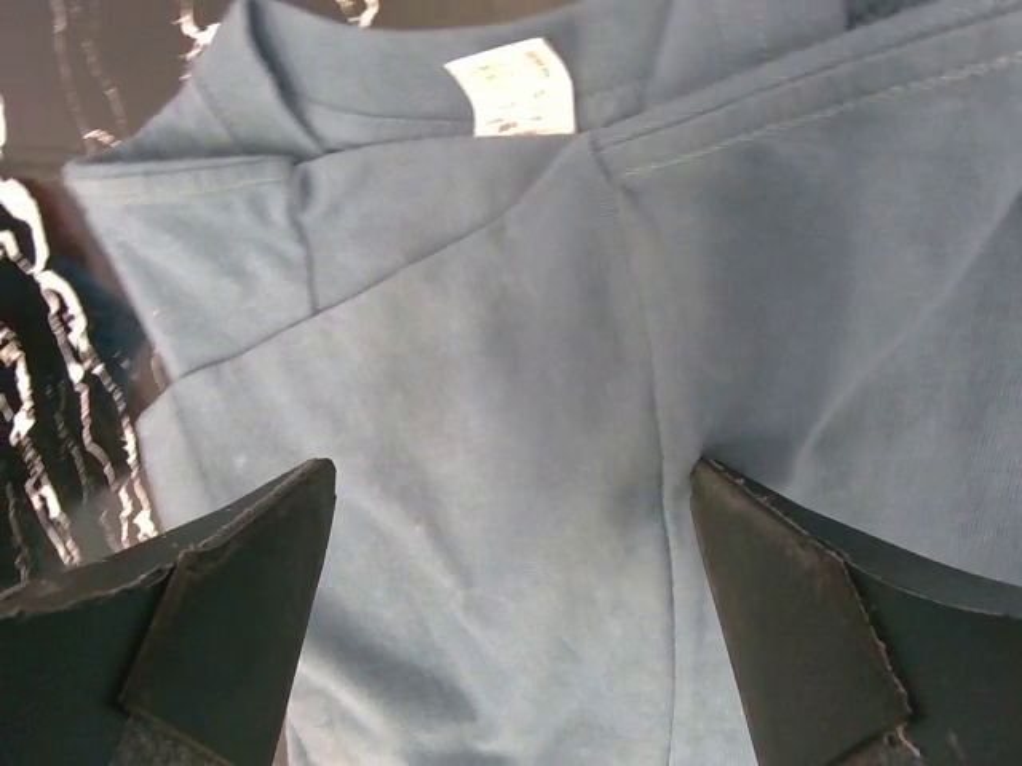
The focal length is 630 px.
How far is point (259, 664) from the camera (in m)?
0.11
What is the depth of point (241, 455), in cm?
22.0
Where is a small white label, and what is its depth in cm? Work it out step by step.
Location: (516, 83)
Edges: (473, 107), (570, 80)
Apparent span = sqrt((570 - 473)^2 + (107 - 80)^2) = 101 px
Actual span: about 2.6 cm
Depth = focal length * actual span / apparent span = 630 * 2.6 / 101 = 16.2 cm
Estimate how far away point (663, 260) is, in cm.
14.8
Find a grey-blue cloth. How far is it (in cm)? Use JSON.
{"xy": [757, 272], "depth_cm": 13.9}
